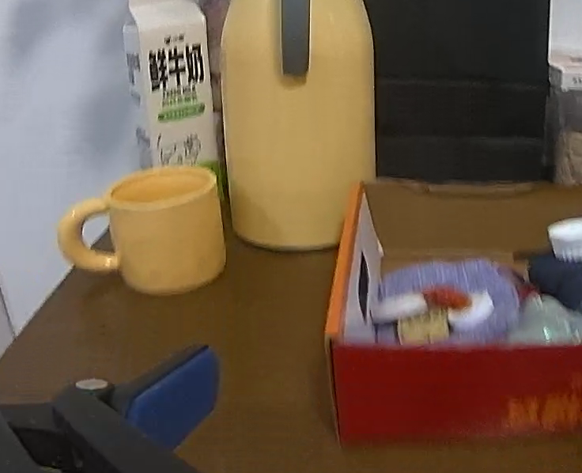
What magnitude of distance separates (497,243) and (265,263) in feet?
0.659

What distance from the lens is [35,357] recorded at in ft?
1.320

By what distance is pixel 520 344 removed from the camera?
10.21 inches

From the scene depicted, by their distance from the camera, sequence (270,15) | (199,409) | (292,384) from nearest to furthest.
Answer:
(199,409)
(292,384)
(270,15)

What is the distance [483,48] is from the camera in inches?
22.56

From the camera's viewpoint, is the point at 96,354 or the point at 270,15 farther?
the point at 270,15

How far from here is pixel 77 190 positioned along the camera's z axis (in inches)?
32.91

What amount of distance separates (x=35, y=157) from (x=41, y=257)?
0.545ft

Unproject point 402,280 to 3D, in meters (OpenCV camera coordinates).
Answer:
(0.081, 0.033, 0.430)

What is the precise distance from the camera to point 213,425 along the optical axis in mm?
331

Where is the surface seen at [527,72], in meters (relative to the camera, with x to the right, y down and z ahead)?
(0.246, -0.174, 0.571)

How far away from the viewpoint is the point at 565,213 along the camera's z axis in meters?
0.458

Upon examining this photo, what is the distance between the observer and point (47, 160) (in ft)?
2.698

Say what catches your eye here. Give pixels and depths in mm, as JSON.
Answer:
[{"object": "white bottle cap", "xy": [580, 240], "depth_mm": 340}, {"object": "yellow mug", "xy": [159, 228], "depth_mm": 452}, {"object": "black paper bag", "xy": [451, 31], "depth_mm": 575}, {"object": "yellow thermos jug", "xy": [297, 86], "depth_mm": 469}, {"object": "milk carton", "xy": [171, 78], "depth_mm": 571}]

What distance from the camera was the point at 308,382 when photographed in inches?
14.21

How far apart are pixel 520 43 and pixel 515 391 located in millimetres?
423

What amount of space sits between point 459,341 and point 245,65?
0.282 meters

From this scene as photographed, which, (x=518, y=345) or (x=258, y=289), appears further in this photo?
(x=258, y=289)
